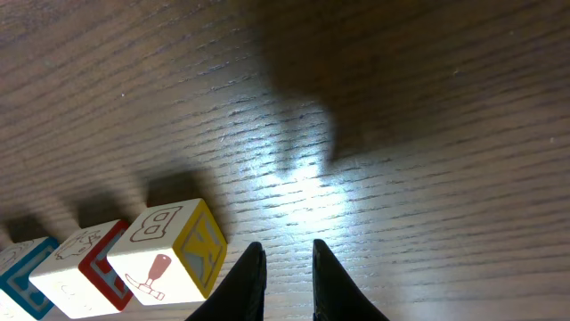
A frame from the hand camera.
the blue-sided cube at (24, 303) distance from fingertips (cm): 13.2
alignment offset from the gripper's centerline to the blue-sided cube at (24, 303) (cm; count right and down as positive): (-12.2, 4.7)
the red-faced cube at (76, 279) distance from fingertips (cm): 8.6
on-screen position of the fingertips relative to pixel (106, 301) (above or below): above
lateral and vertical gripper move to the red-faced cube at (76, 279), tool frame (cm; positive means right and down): (-8.3, 2.1)
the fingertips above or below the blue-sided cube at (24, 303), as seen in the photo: above
